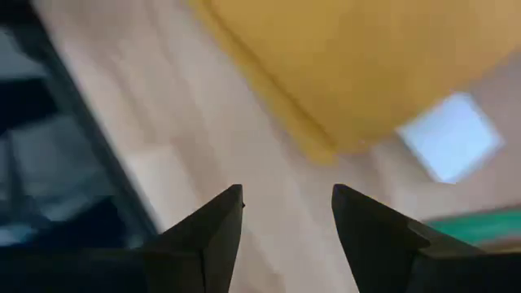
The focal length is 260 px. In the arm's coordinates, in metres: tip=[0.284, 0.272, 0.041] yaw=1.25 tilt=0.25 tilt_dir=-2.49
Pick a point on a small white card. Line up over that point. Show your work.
Small white card: pixel (451, 137)
Going straight down, the gripper lands at: (297, 165)
Gap right in the image ≈ 0.078 m
Gap up in the image ≈ 0.019 m
Image right, in the arm's axes = (cos(yaw), sin(yaw)) = (cos(1.25), sin(1.25)) = (0.315, 0.949)
Image up, in the arm's axes = (-sin(yaw), cos(yaw)) = (-0.949, 0.315)
Move = gap right * image right + gap up * image up = 0.078 * (0.315, 0.949) + 0.019 * (-0.949, 0.315) = (0.007, 0.080) m
Target = tip + move = (0.284, 0.272) + (0.007, 0.080) = (0.291, 0.352) m
Length of the move = sqrt(0.007^2 + 0.080^2) = 0.080 m
Lined up already (within 0.02 m)? 0.080 >= 0.02, so no
